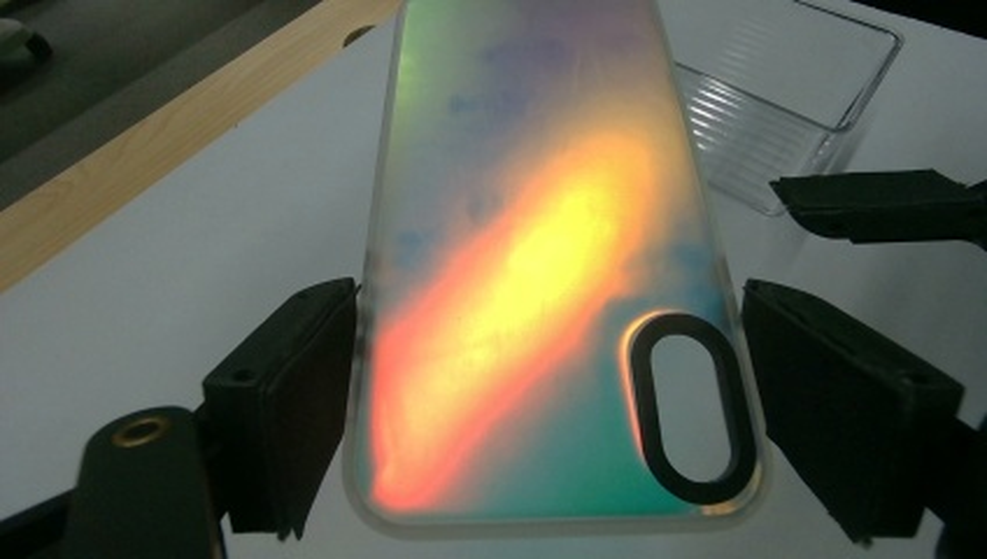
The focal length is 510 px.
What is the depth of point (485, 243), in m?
0.092
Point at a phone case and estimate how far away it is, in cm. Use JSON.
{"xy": [545, 262], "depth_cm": 9.0}
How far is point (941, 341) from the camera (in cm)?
26.7
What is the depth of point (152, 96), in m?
1.304
